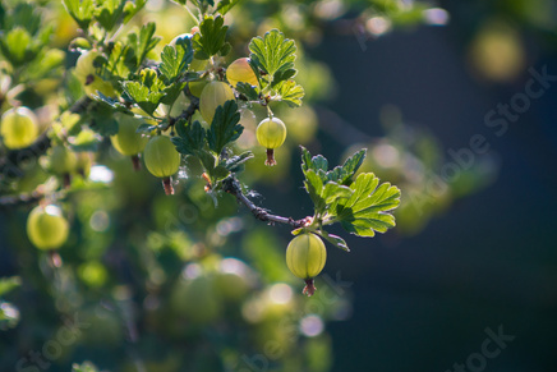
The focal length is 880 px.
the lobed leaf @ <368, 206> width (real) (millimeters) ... 22
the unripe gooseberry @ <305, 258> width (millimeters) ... 13
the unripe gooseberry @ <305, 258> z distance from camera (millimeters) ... 308
